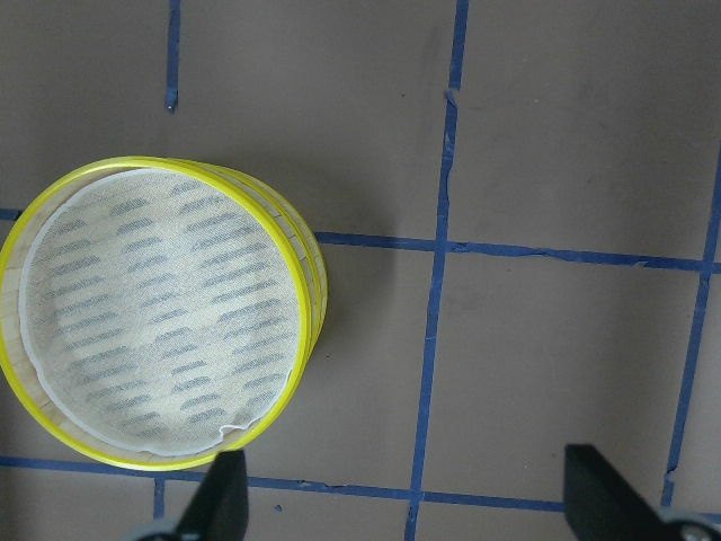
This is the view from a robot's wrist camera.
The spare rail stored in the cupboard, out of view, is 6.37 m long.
Let me know the depth of the brown table seen at (x=563, y=135).
Answer:
Its depth is about 450 mm.
How far is the white cloth seen at (x=125, y=337) from where the picture was taken?
Answer:
Estimated at 394 mm.
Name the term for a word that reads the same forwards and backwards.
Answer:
It is called a palindrome.
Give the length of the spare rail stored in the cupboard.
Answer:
6.37 m
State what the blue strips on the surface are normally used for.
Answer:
marking or masking areas
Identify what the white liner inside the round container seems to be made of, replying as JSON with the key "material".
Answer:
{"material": "fabric"}
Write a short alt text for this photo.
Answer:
Round yellow-rimmed container on a gridded surface
